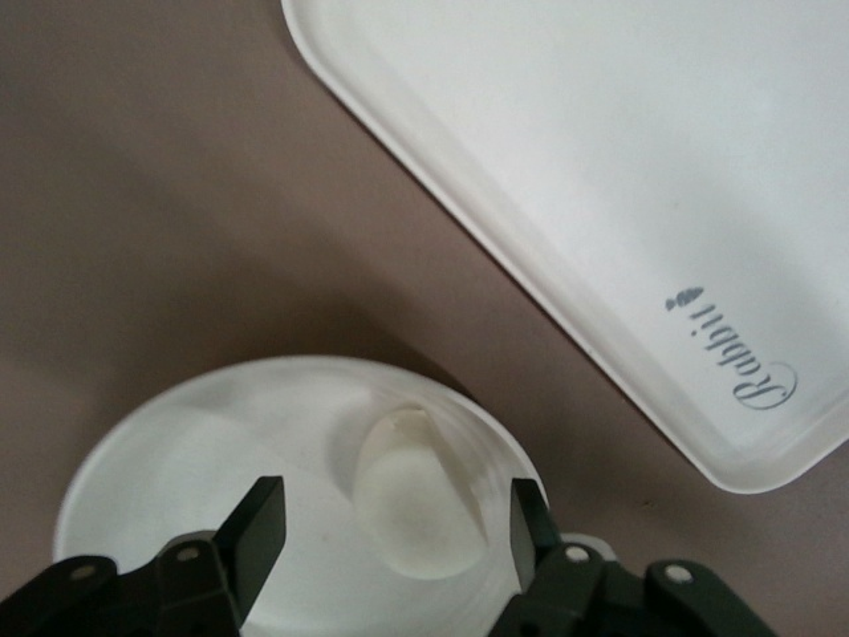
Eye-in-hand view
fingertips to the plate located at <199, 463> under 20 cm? Yes.
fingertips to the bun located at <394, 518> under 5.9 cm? Yes.
